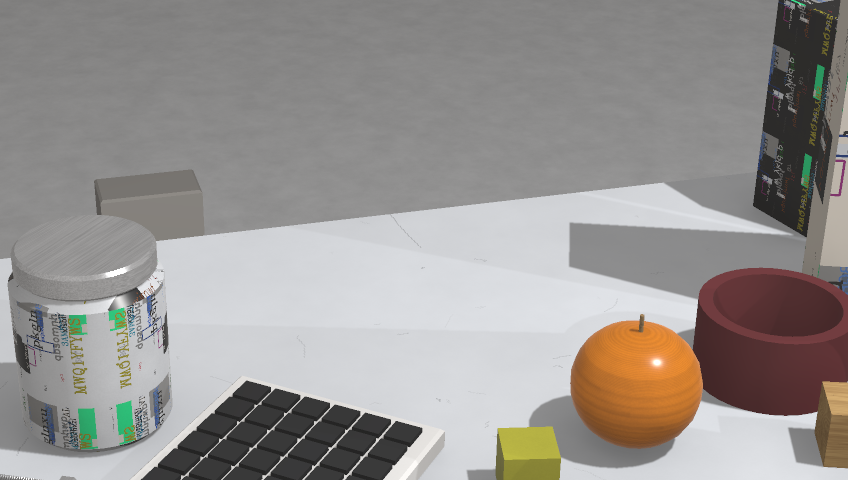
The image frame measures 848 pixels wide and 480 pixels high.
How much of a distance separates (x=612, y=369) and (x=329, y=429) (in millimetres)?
157

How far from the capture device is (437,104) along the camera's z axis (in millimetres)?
3449

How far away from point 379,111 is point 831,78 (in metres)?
2.456

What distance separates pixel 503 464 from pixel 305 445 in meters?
0.109

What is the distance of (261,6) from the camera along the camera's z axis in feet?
13.201

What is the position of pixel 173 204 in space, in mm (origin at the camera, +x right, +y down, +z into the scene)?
(-399, -56, 2509)

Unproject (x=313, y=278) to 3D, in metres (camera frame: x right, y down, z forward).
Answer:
(-0.074, 0.026, 1.053)

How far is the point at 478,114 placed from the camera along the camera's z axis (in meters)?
3.402

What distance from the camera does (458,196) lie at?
302.9 centimetres

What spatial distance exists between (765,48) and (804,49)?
110.54 inches

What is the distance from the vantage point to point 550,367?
0.957 m

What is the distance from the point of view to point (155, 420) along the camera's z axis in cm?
87.6

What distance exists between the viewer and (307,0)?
160.38 inches

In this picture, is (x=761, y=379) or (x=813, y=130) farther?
(x=813, y=130)

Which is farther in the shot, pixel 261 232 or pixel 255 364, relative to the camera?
pixel 261 232

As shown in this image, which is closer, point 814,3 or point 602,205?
point 814,3

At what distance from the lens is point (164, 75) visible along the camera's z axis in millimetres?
3575

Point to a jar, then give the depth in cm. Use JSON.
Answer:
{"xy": [90, 332], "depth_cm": 82.7}
